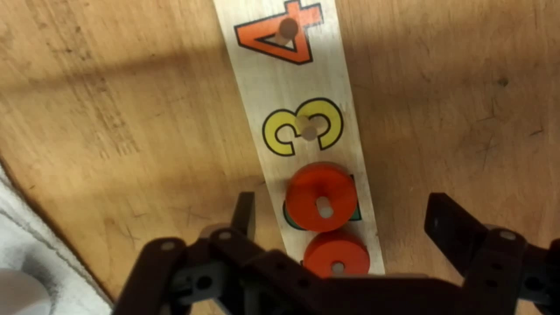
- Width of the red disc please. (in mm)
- 38 mm.
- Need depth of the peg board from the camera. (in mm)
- 167 mm.
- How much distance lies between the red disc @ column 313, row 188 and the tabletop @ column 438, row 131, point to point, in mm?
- 77 mm.
